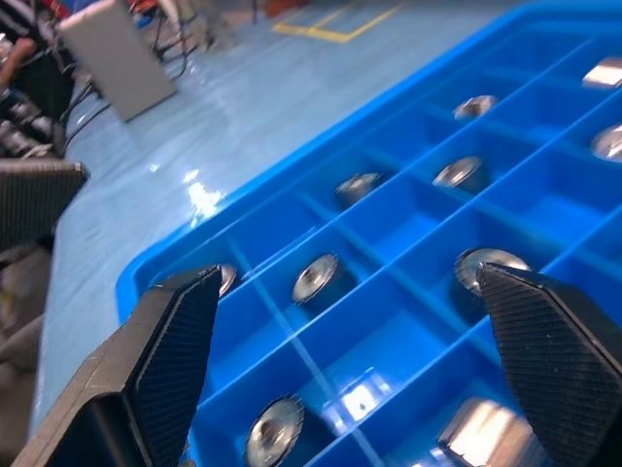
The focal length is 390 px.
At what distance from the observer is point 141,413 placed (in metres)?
0.062

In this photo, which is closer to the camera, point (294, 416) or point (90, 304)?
point (294, 416)

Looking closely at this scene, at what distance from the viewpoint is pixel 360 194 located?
238mm

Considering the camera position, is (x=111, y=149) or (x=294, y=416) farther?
(x=111, y=149)

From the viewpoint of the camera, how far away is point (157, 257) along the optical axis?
21.5 cm

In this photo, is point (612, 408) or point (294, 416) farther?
point (294, 416)

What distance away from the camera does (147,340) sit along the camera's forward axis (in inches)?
2.59

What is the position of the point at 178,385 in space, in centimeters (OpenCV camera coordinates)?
(-2.4, 2.9, 7.4)

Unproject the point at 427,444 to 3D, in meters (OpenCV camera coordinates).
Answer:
(0.048, 0.082, 0.147)

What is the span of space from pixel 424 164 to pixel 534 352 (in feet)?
0.501

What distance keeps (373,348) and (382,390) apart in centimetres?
2.1

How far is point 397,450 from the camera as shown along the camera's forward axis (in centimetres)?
14.9

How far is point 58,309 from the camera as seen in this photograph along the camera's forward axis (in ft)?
1.159

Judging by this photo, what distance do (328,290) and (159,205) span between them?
29.6 centimetres

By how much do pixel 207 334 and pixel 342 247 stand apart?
133 mm

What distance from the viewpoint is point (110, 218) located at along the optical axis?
44.8 cm

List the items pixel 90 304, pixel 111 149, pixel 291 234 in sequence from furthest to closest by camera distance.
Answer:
pixel 111 149
pixel 90 304
pixel 291 234

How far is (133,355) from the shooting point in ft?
0.207

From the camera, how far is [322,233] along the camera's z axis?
207 millimetres

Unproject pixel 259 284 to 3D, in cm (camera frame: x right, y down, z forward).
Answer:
(-2.3, 2.7, 19.9)

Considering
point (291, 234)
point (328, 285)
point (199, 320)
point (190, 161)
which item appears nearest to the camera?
point (199, 320)

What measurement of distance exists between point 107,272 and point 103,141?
0.399 m

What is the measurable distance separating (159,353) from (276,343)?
0.484 ft
